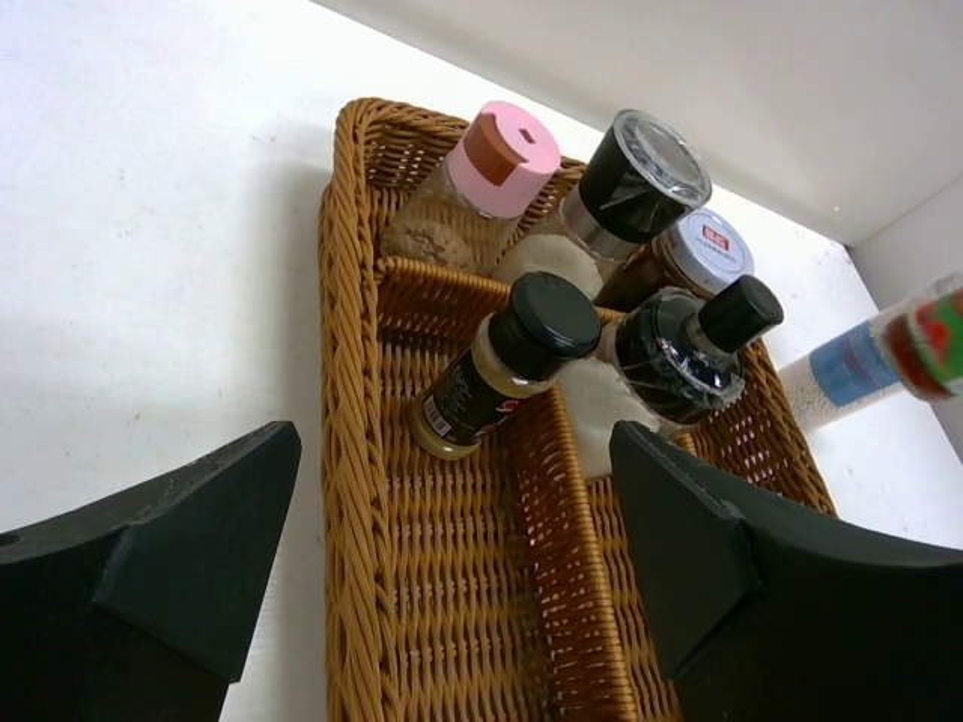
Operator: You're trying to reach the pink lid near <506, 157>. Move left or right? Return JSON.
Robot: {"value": "right"}
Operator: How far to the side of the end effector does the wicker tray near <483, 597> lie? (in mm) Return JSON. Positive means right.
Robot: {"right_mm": 11}
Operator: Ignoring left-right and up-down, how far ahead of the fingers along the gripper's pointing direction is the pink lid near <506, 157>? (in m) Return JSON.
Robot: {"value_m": 0.161}
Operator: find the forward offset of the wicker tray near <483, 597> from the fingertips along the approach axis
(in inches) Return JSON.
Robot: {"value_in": 0.3}
